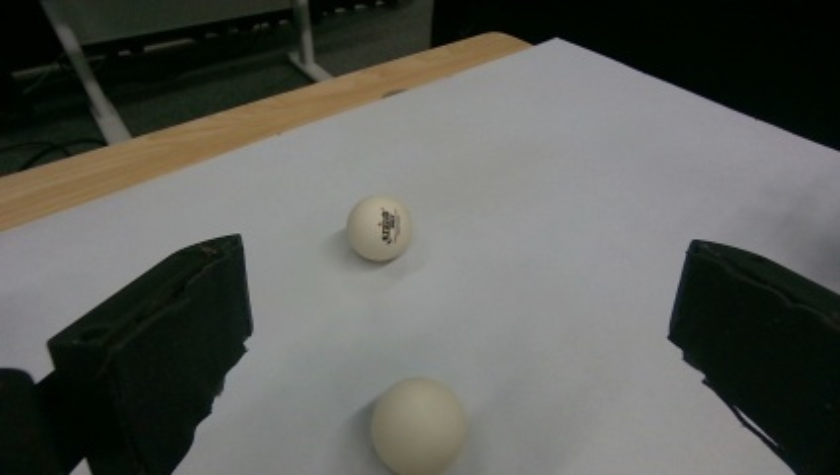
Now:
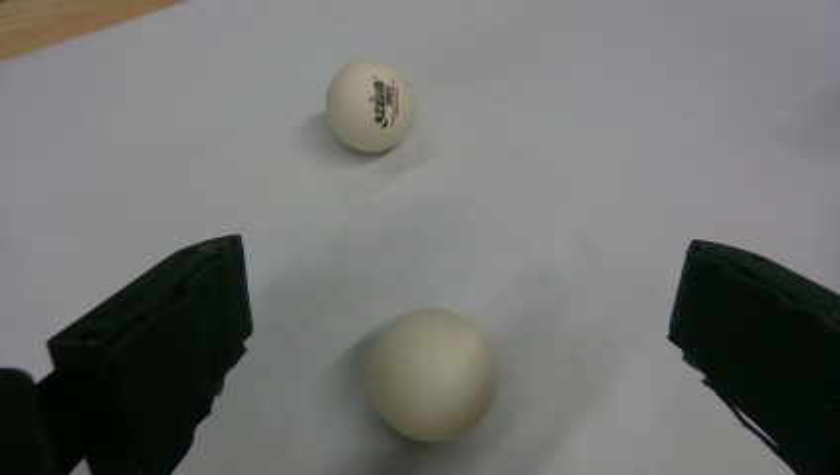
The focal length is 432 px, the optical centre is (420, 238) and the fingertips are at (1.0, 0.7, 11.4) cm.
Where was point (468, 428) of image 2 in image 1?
[444, 467]
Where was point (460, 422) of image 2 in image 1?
[437, 460]
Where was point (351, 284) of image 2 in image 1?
[358, 361]
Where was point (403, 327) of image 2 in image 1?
[395, 389]
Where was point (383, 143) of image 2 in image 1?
[388, 254]
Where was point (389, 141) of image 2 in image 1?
[392, 253]
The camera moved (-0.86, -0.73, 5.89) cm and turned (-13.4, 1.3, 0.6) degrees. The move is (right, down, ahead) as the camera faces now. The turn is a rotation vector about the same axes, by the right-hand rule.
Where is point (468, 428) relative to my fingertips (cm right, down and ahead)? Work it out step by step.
In image 1: (444, 467)
Lens distortion: small
Without the rotation = (444, 467) rotated by (13.4, -1.3, -0.6) degrees = (434, 350)
Parallax in y = 350 - 428 = -78 px
Pixels from centre = 350 - 238 = 112 px
Depth = (focal length × move down - pixels from centre × move ahead) / parallax = (432 × (-0.73) - 112 × 5.89) / (-78) = (-315.36 - 659.68) / (-78) = -975.04 / (-78) = 12.5 cm
Right of the camera = (x - centre x) × depth / focal length = (468 - 420) × 12.5 / 432 = 1.4 cm
Down from the camera = (y - centre y) × depth / focal length = (428 - 238) × 12.5 / 432 = 5.5 cm
Offset = (right, down, depth) - fingertips = (1.4, 5.5, 12.5) - (1.0, 0.7, 11.4) = (0.4, 4.8, 1.1) cm
Would the fingertips close on that exact spot? no
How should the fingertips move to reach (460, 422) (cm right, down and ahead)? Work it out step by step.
In image 1: (437, 460)
Lens distortion: small
Without the rotation = (437, 460) rotated by (13.4, -1.3, -0.6) degrees = (428, 344)
Parallax in y = 344 - 422 = -78 px
Pixels from centre = 344 - 238 = 106 px
Depth = (focal length × move down - pixels from centre × move ahead) / parallax = (432 × (-0.73) - 106 × 5.89) / (-78) = (-315.36 - 624.34) / (-78) = -939.7 / (-78) = 12.0 cm
Right of the camera = (x - centre x) × depth / focal length = (460 - 420) × 12.0 / 432 = 1.1 cm
Down from the camera = (y - centre y) × depth / focal length = (422 - 238) × 12.0 / 432 = 5.1 cm
Offset = (right, down, depth) - fingertips = (1.1, 5.1, 12.0) - (1.0, 0.7, 11.4) = (0.1, 4.4, 0.6) cm
Would the fingertips close on that exact spot? no
